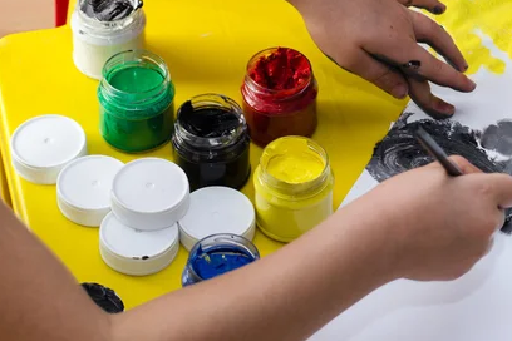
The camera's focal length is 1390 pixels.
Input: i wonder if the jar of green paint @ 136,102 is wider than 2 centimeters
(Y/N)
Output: Y
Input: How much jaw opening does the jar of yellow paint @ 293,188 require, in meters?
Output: 0.044 meters
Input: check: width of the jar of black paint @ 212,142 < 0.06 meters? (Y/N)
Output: Y
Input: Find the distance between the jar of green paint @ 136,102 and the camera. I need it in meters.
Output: 0.787 meters
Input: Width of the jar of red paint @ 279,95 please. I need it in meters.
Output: 0.043 meters
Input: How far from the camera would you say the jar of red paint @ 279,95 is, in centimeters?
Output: 80.7 centimeters
